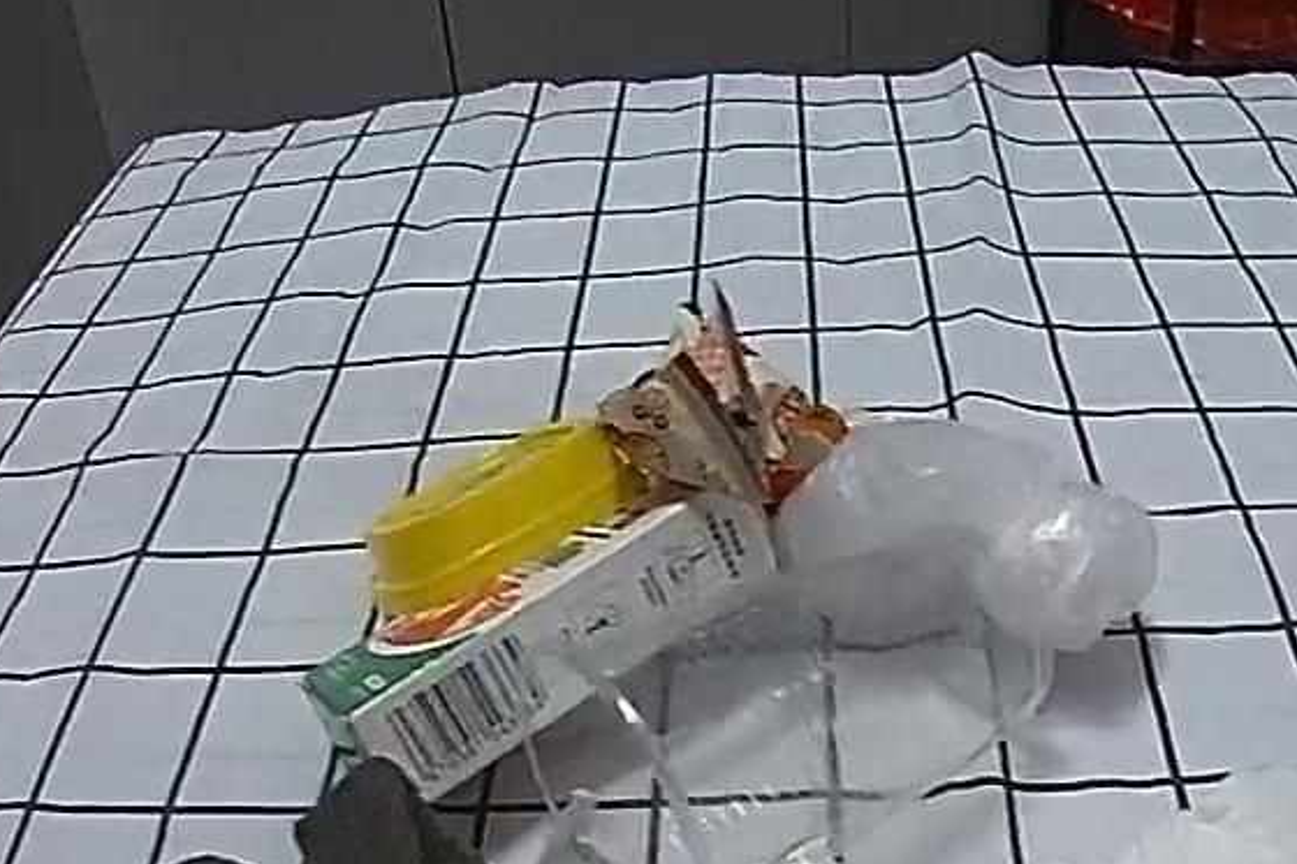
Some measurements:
Q1. Does the plastic bag seen at (929, 524) come in wider than 3 cm? Write 1 for yes and 0 for no.
A1. 1

Q2. what sideways direction should the plastic bag seen at (929, 524) move in to be centred in the image horizontally?
A2. Left.

